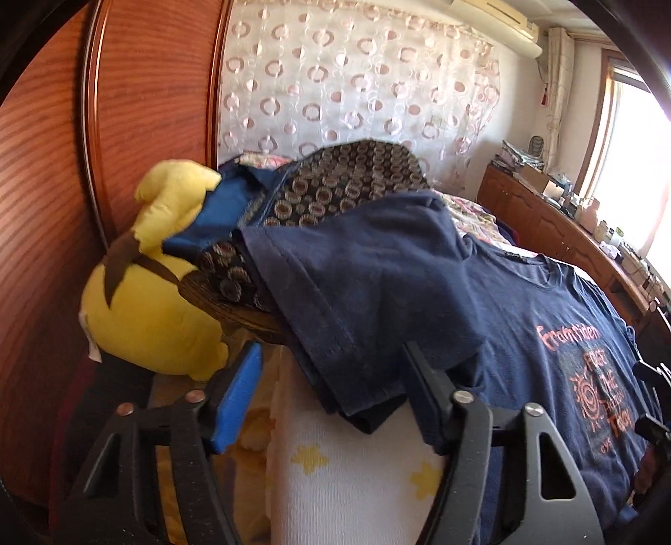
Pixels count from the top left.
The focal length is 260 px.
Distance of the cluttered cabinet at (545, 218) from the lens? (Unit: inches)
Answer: About 46in.
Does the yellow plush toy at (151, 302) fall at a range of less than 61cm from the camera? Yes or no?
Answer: Yes.
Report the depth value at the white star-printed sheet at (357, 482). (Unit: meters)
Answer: About 0.10m.
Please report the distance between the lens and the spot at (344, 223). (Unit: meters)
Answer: About 0.17m.
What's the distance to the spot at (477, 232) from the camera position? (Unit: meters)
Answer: About 1.02m.
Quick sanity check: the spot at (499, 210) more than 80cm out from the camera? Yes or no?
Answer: Yes.
